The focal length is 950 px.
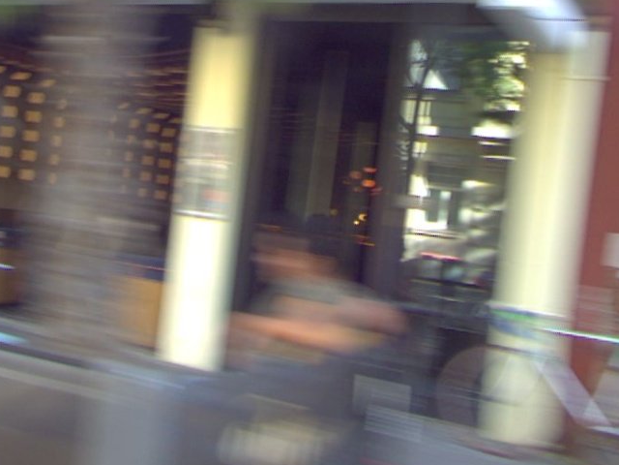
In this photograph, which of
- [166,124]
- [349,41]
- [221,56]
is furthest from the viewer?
[166,124]

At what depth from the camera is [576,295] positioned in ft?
21.6

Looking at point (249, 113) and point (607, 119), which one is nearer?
point (607, 119)

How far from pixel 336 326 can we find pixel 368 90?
6821 mm

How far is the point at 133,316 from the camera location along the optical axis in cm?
290

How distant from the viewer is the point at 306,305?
3.29 m

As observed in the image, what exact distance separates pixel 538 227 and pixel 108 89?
4361 millimetres

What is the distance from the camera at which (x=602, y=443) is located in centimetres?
636

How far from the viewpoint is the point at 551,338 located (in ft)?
21.2

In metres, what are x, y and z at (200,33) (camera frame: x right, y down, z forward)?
(-0.92, -1.59, 7.84)

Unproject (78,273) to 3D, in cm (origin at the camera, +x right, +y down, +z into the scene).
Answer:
(-70, 12, 281)

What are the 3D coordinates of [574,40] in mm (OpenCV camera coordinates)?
(1697, -1209, 6514)

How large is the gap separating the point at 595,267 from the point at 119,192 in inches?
171

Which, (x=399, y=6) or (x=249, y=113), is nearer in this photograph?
(x=399, y=6)

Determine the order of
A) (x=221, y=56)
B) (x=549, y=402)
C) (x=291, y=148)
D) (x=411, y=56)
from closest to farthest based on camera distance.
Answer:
(x=549, y=402) < (x=411, y=56) < (x=221, y=56) < (x=291, y=148)

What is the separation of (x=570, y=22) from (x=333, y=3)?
1.83 m

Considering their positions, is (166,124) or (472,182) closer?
(166,124)

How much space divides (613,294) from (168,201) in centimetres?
1021

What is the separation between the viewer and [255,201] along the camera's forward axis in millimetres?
7761

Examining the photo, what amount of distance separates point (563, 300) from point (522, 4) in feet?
6.58

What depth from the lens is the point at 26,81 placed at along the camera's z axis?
12177mm

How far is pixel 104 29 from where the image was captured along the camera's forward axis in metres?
2.90

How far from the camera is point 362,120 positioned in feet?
40.1
